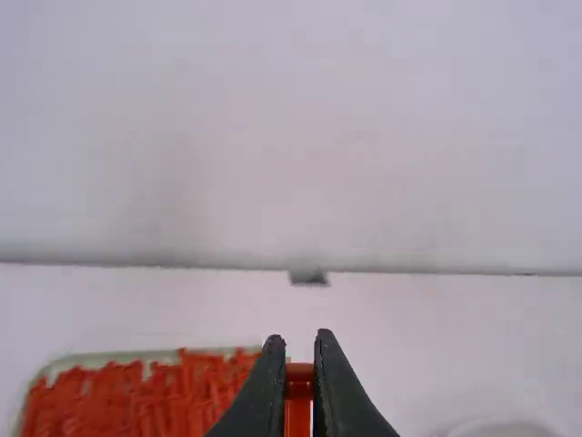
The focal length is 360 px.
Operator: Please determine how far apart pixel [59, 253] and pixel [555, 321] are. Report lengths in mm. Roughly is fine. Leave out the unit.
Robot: 845
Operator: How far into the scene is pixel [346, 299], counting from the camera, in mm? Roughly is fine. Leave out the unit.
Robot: 548
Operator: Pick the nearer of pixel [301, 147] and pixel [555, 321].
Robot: pixel [301, 147]
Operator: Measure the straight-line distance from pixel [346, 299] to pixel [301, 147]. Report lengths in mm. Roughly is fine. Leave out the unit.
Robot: 245
